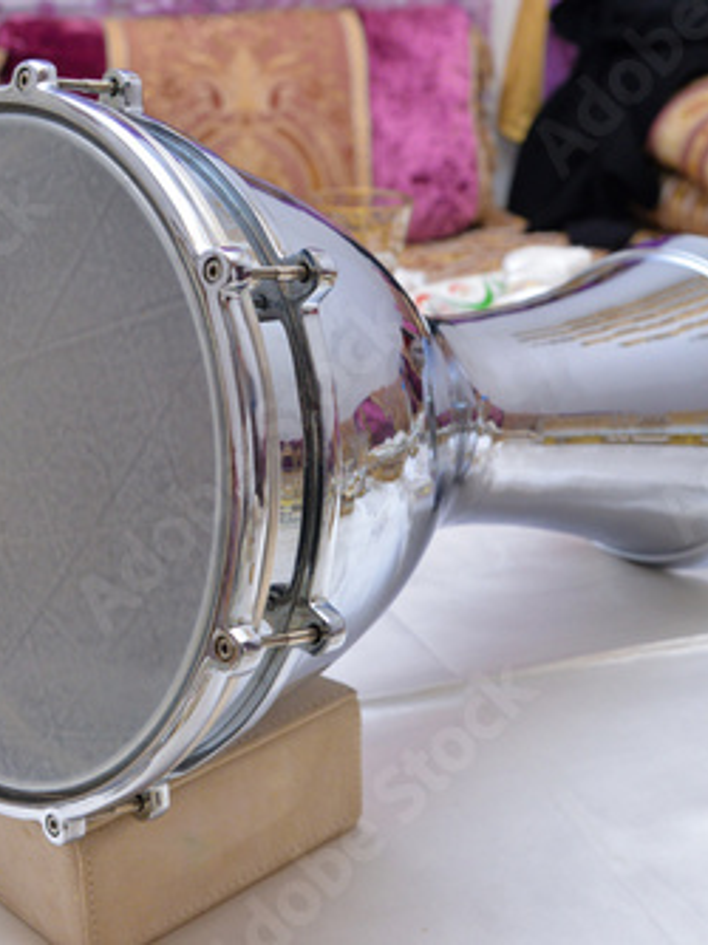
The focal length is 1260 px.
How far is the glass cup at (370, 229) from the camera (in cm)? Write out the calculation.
Edges: (315, 196), (397, 263)
Actual span ≈ 8.1 cm
Span in pixels = √((397 - 315)² + (263 - 196)²) = 106 px
Depth = focal length · actual span / span in pixels = 1260 · 8.1 / 106 = 96.3 cm
